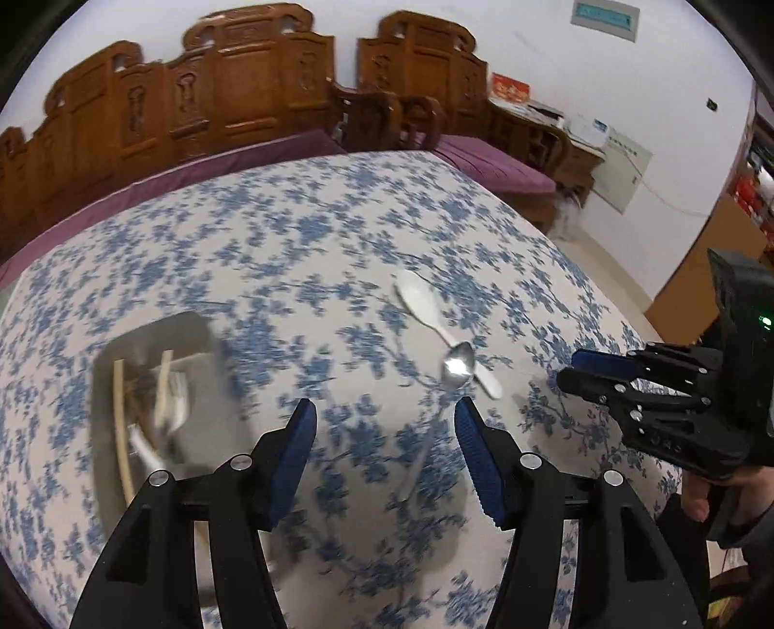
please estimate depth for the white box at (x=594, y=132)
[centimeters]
roughly 106.9 cm
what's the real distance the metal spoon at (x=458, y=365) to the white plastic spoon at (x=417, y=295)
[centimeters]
roughly 8.6 cm
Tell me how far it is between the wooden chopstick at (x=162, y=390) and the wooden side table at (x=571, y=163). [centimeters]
roughly 170.6 cm
